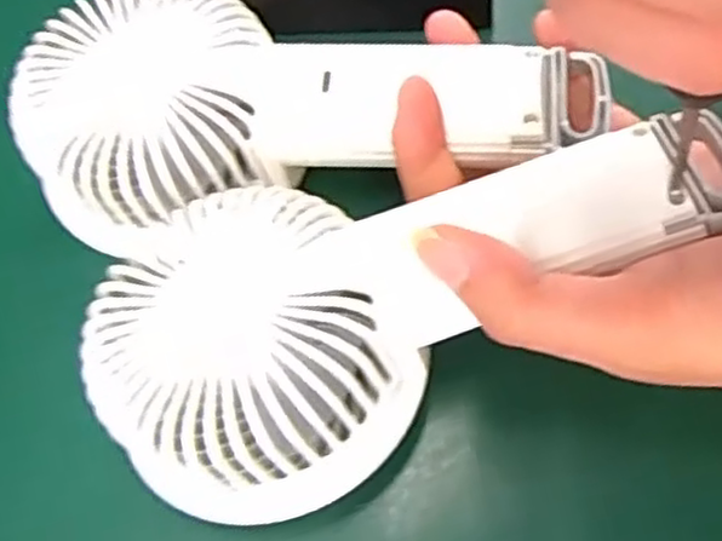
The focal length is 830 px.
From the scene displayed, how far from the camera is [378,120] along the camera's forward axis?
0.822 feet

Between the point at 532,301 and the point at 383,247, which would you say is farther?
the point at 383,247

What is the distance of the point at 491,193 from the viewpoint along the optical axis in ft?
0.733

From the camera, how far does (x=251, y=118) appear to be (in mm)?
253

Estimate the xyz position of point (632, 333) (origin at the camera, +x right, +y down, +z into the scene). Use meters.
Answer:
(0.063, 0.015, 0.188)

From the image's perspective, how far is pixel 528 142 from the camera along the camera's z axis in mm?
244

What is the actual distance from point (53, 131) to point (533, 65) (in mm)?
146

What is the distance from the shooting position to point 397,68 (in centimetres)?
25.8

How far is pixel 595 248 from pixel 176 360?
109mm

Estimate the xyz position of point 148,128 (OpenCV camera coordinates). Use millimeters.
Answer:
(-64, -43, 261)

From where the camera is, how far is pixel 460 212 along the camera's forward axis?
0.724ft

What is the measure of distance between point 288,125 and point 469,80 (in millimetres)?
56

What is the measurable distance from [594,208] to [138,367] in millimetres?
121

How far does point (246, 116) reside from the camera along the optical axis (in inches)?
9.96

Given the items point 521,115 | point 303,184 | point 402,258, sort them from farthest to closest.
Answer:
point 303,184 → point 521,115 → point 402,258

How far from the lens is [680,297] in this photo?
187mm

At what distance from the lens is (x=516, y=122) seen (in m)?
0.243

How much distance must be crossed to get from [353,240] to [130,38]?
4.29 inches

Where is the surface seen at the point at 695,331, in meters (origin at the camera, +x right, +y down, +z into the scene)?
(0.078, 0.014, 0.186)

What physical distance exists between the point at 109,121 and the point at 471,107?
110 mm

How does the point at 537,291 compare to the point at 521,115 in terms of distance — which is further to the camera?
the point at 521,115

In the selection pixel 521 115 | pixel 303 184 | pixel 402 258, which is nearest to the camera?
pixel 402 258

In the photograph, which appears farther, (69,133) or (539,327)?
(69,133)
